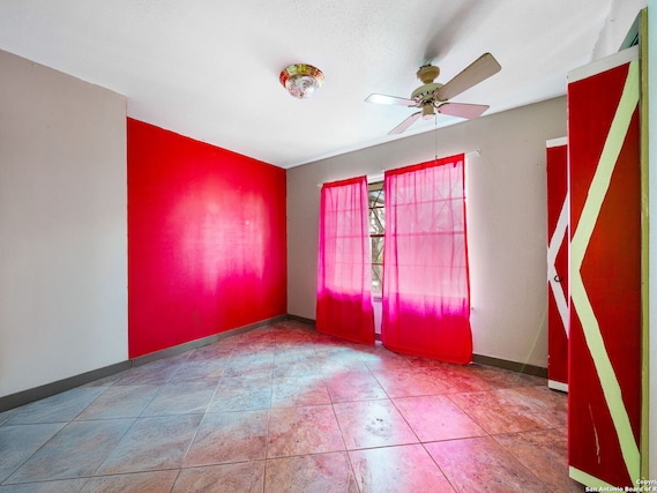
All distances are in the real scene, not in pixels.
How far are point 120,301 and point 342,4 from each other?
2897 millimetres

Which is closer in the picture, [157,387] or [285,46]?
[285,46]

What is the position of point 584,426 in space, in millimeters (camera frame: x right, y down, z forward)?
(1233, 874, 1252)

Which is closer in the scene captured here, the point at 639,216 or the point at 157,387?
the point at 639,216

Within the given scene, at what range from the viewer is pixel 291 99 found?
2249mm

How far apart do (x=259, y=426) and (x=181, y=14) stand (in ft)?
8.65

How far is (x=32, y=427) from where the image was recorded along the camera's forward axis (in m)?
1.49

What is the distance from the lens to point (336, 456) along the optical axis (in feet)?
4.63

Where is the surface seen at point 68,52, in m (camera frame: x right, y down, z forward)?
(-1.88, -1.40, 1.63)

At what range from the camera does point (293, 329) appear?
373 cm

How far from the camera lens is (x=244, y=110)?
2.40 meters

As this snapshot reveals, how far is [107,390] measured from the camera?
194 centimetres

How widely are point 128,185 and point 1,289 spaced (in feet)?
4.04

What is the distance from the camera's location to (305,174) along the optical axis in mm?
4046

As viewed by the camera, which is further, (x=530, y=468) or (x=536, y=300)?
(x=536, y=300)

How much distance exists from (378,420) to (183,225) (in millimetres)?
2783

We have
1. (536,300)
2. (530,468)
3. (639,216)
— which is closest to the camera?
(639,216)

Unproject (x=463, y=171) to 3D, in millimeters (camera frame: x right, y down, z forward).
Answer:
(1406, -790, 2645)

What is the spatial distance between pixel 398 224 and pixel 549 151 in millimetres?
1447

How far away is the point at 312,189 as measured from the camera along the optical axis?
3959 mm

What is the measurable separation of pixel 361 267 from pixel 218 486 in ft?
8.40

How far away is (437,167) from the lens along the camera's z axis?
9.14 feet

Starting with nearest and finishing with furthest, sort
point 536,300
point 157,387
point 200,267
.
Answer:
point 157,387, point 536,300, point 200,267
